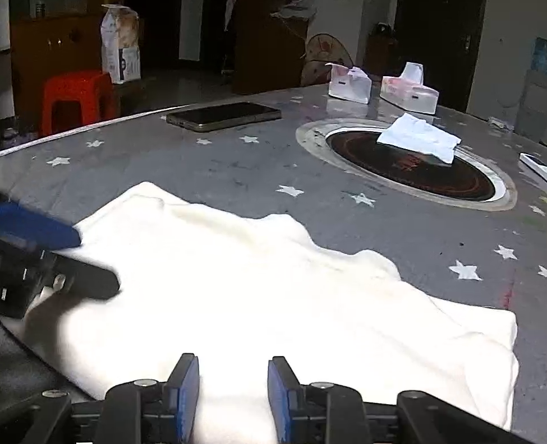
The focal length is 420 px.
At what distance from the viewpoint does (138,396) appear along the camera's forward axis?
86 mm

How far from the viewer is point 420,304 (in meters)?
0.208

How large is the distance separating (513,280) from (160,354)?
275 millimetres

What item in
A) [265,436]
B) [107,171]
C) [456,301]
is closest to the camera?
[265,436]

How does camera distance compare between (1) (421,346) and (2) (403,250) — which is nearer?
(1) (421,346)

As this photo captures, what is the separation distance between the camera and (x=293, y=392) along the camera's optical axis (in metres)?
0.100

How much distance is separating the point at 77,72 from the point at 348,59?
285.7 cm

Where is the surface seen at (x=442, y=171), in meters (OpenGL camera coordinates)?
(0.223, 0.069, -0.517)

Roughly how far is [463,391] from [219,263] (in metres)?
0.140

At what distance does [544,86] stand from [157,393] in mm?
4993

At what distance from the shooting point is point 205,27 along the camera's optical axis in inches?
176.09

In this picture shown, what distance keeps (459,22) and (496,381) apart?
5014mm

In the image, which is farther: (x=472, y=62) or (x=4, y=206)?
(x=472, y=62)

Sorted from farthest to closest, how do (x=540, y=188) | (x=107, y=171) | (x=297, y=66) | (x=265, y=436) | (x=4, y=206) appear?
(x=297, y=66)
(x=540, y=188)
(x=107, y=171)
(x=4, y=206)
(x=265, y=436)

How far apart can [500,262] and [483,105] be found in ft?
15.510

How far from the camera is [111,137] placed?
46.4cm

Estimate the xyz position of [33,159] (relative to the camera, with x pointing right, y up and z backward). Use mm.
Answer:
(-252, 72, -387)

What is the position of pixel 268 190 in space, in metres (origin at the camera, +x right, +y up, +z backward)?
(-0.004, 0.028, -0.369)

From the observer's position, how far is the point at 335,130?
0.601 meters

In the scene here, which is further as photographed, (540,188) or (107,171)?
(540,188)

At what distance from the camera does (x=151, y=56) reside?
4.464 metres

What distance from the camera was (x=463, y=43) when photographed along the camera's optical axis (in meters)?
4.127

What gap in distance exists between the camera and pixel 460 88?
431.1cm
